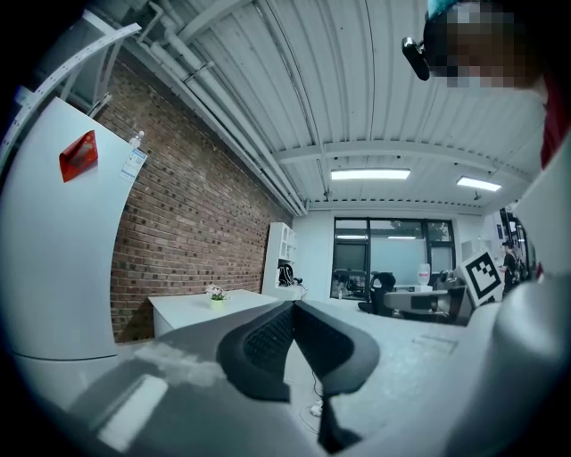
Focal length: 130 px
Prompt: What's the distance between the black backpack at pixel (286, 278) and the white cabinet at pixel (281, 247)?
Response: Close to 593 mm.

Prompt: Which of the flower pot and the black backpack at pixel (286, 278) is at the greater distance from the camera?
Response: Probably the black backpack.

